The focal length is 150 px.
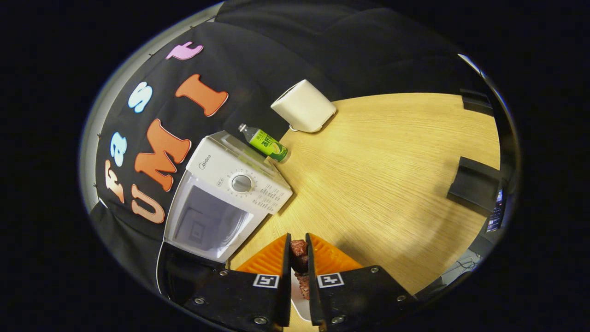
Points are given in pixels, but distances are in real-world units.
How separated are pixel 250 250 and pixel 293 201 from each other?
0.657ft

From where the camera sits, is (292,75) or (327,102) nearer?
(327,102)

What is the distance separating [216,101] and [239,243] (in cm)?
71.4

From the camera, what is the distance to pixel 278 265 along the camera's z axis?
0.079m

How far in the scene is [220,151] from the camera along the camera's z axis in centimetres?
23.6

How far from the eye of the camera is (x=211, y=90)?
1.811 ft

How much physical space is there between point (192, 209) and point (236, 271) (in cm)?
30.3

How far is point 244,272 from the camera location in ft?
0.205

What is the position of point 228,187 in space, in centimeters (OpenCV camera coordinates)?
(-12.9, 3.8, 25.9)

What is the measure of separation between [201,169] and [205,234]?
0.238 metres

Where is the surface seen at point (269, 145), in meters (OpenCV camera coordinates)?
(-0.083, -0.088, 0.459)

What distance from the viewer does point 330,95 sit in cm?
77.7

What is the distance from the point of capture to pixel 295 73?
66.9 cm

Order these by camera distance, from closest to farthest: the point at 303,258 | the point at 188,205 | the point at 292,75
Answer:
1. the point at 303,258
2. the point at 188,205
3. the point at 292,75

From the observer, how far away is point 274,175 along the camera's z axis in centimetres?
33.9

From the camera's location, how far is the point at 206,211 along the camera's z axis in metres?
0.301

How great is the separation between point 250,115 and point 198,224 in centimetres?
60.8

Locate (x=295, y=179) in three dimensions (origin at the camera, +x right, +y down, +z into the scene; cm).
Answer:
(-0.2, 3.0, 38.8)

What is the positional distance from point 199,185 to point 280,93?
26.47 inches

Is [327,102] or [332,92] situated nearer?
[327,102]

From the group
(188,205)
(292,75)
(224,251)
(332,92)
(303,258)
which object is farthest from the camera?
(332,92)

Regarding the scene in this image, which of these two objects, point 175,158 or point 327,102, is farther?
point 175,158

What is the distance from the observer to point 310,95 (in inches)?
15.00
